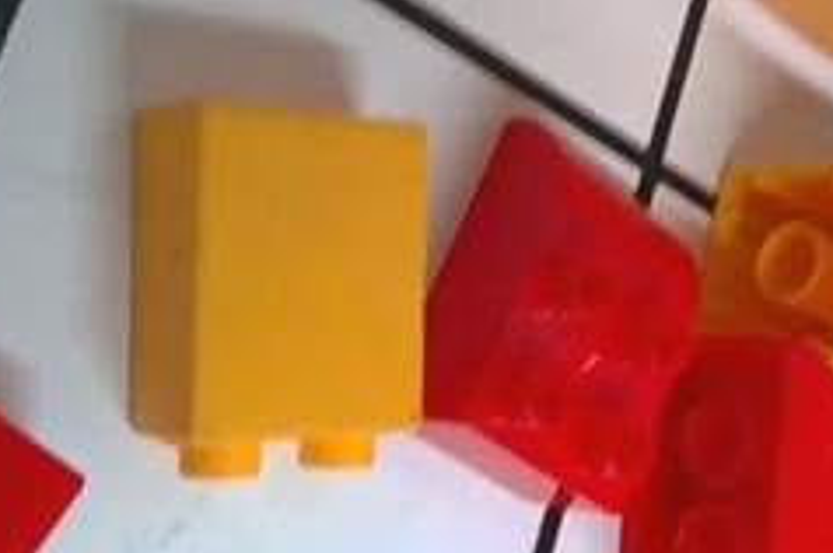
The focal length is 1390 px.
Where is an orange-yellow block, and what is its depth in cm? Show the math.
Location: (278, 222)
Opposite edges: (276, 440), (281, 115)
Apparent span = √((281 − 276)² + (440 − 115)²) = 325 px
Physical span ≈ 3.7 cm
Distance = focal length × physical span / apparent span = 1390 × 3.7 / 325 = 15.8 cm
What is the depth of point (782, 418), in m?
0.198
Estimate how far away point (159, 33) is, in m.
0.164
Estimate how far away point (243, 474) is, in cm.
16.0
